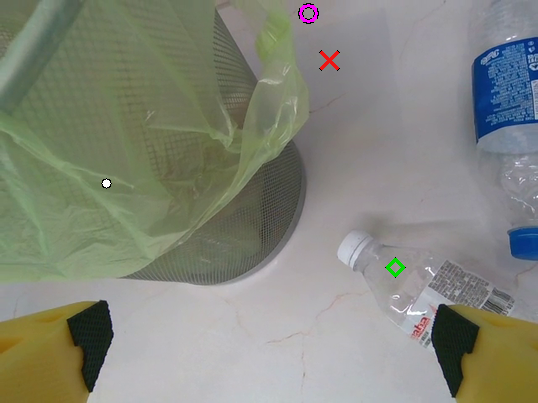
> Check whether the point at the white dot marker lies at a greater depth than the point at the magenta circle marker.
no
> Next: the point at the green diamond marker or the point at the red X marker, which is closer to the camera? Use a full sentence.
Between the point at the green diamond marker and the point at the red X marker, the one that comes first in depth is the point at the green diamond marker.
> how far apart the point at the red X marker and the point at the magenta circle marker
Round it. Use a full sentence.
The segment joining the point at the red X marker and the point at the magenta circle marker has a length of 9cm.
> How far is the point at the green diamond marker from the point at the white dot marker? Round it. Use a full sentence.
A string stretched from the point at the green diamond marker to the point at the white dot marker would measure 20cm.
